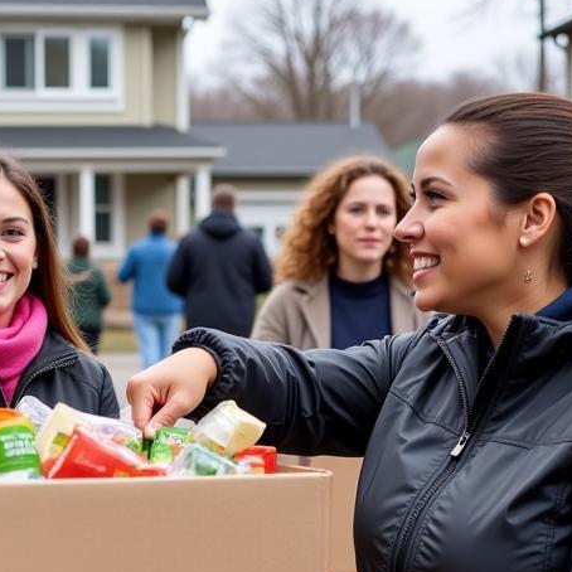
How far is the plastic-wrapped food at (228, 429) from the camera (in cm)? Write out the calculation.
Edges: (204, 415), (251, 447)
Physical size ~ 8.6 cm
Size in the image = sqrt((251 - 204)**2 + (447 - 415)**2) = 57 px
Focal length ~ 1430 px
Depth = focal length * physical size / size in the image = 1430 * 8.6 / 57 = 215.8 cm
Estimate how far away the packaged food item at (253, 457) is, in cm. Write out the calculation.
Edges: (234, 458), (277, 460)
Physical size ~ 6.4 cm
Size in the image = sqrt((277 - 234)**2 + (460 - 458)**2) = 43 px
Depth = focal length * physical size / size in the image = 1430 * 6.4 / 43 = 212.8 cm
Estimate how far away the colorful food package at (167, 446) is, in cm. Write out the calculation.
Edges: (191, 421), (154, 464)
Physical size ~ 8.7 cm
Size in the image = sqrt((191 - 154)**2 + (464 - 421)**2) = 57 px
Depth = focal length * physical size / size in the image = 1430 * 8.7 / 57 = 218.3 cm
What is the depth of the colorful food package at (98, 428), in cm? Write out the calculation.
Edges: (37, 448), (137, 432)
Physical size ~ 14.3 cm
Size in the image = sqrt((137 - 37)**2 + (448 - 432)**2) = 101 px
Depth = focal length * physical size / size in the image = 1430 * 14.3 / 101 = 202.5 cm
